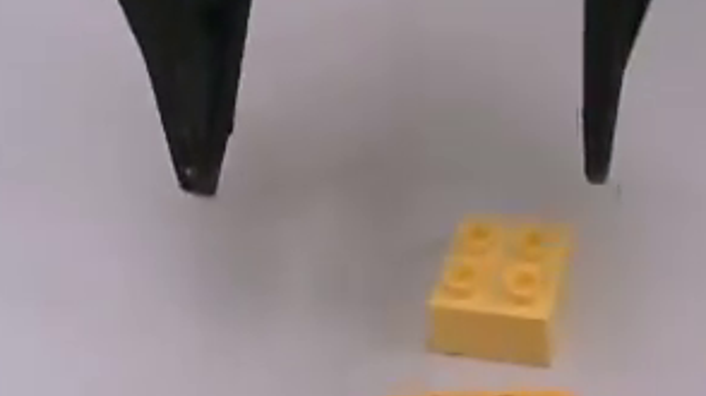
| the yellow studded block located at column 493, row 306 grip opening (m) | 0.031 |
